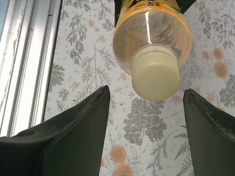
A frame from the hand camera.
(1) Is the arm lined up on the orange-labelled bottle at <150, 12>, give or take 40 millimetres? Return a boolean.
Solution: true
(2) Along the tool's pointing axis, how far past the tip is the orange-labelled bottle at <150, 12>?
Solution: 4.7 centimetres
